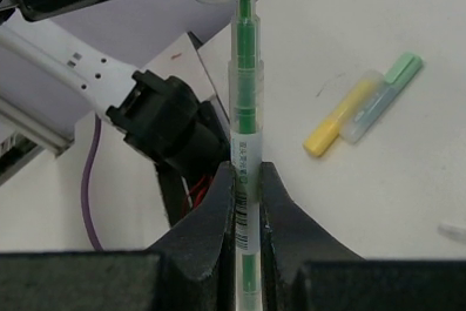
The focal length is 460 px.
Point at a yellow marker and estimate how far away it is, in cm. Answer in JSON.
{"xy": [324, 135], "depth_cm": 49.3}
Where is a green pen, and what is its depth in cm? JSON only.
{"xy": [407, 65], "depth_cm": 48.6}
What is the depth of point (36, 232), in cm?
71.6
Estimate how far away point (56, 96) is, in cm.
78.7
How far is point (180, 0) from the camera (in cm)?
76.4
